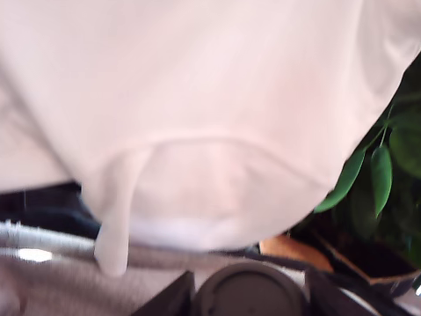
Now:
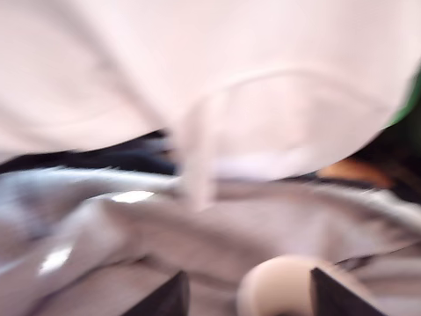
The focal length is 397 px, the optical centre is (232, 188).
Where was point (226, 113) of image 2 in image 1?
[149, 171]
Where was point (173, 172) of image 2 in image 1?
[97, 233]
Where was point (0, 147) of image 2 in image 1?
out of view
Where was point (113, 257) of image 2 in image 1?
out of view
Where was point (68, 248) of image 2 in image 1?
out of view
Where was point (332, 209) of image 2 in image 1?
hidden
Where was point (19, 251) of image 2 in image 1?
out of view
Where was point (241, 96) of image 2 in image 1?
[167, 154]
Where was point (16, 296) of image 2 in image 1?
out of view
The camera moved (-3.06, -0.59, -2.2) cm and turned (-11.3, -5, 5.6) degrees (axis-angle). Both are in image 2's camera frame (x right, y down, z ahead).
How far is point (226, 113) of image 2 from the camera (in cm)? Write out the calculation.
Same point in image 1: (149, 171)
Lens distortion: small
With the camera's turn undone = (149, 171) rotated by (11.3, 5, -5.6) degrees = (178, 98)
Parallax in x = 178 - 226 = -48 px
Pixels from centre = 178 - 232 = -54 px
Depth = (focal length * move right - pixels from centre * move ahead) / parallax = (397 * (-3.06) - (-54) * (-2.2)) / (-48) = (-1214.82 - 118.8) / (-48) = -1333.62 / (-48) = 27.8 cm
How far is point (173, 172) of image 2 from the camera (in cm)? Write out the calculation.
Same point in image 1: (97, 233)
Lens distortion: small
With the camera's turn undone = (97, 233) rotated by (11.3, 5, -5.6) degrees = (136, 165)
Parallax in x = 136 - 173 = -37 px
Pixels from centre = 136 - 232 = -96 px
Depth = (focal length * move right - pixels from centre * move ahead) / parallax = (397 * (-3.06) - (-96) * (-2.2)) / (-37) = (-1214.82 - 211.2) / (-37) = -1426.02 / (-37) = 38.5 cm
